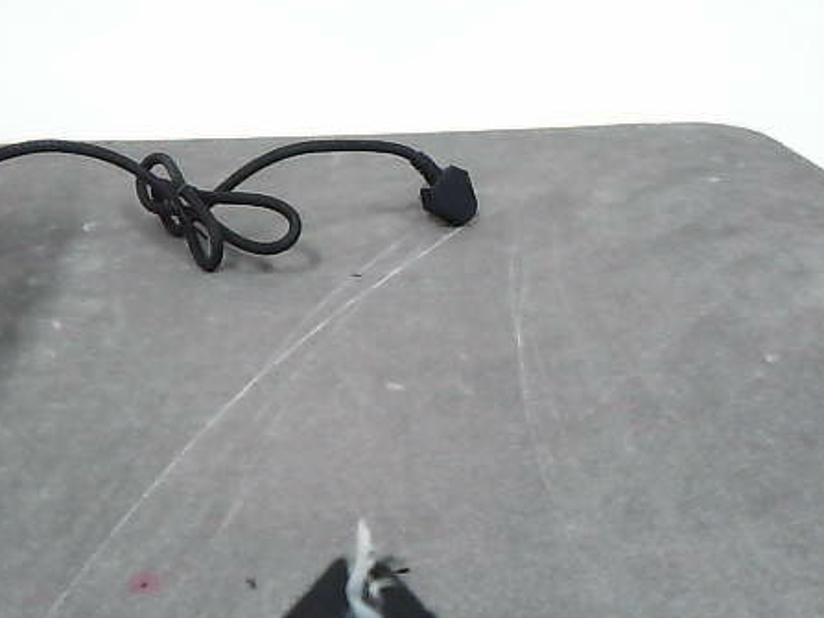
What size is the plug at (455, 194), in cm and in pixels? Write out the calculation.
Real size: about 3.3 cm
Edges: (434, 216), (471, 180)
Apparent size = sqrt((471 - 434)^2 + (216 - 180)^2) = 52 px
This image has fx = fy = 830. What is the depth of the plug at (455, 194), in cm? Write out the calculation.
Distance from the camera = focal length * real size / apparent size = 830 * 3.3 / 52 = 52.7 cm
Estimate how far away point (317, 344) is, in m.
0.42
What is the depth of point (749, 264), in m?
0.49
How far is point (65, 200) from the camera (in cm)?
58.3
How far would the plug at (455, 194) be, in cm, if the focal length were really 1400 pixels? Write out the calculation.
Distance from the camera = focal length * real size / apparent size = 1400 * 3.3 / 52 = 88.8 cm
